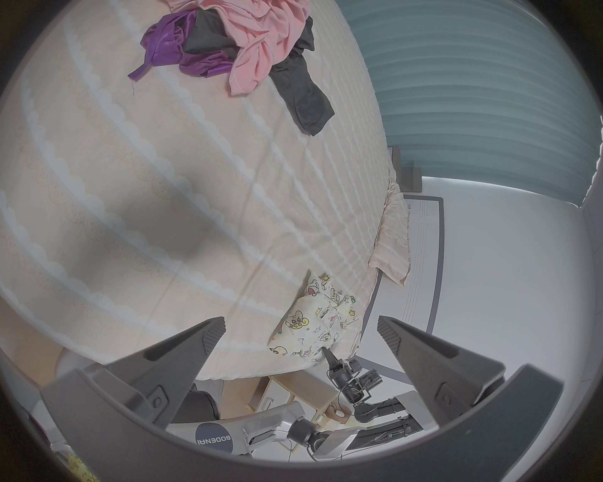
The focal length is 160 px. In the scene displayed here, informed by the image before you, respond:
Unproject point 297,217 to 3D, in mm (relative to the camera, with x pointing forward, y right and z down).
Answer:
(316, -6, -45)

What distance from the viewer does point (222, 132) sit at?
175mm

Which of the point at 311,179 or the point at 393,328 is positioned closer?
the point at 393,328

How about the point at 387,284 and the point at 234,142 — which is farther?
the point at 387,284

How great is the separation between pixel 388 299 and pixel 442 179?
132.9 cm

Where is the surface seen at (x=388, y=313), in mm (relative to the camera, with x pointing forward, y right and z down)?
(954, 588, 480)

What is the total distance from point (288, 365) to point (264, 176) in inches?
17.88

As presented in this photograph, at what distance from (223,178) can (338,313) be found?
0.455 m

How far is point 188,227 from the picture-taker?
0.546ft

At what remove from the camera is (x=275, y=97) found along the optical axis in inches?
8.81

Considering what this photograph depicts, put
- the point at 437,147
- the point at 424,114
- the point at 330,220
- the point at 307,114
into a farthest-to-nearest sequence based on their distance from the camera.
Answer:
the point at 437,147 → the point at 424,114 → the point at 330,220 → the point at 307,114

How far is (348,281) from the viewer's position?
0.601 meters

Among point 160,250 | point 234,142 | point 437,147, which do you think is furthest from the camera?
point 437,147

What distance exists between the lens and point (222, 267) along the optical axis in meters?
0.208

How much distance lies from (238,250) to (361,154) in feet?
1.894

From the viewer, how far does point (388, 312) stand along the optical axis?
950mm

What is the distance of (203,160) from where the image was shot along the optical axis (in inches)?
6.50

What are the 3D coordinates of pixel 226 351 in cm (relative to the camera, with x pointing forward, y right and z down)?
(22.0, -12.1, 18.0)

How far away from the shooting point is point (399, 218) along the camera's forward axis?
3.304 feet

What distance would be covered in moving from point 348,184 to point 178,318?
1.730 feet

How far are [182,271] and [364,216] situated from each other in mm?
658

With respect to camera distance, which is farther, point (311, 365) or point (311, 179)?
point (311, 365)

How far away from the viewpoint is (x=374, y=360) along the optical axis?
0.828m
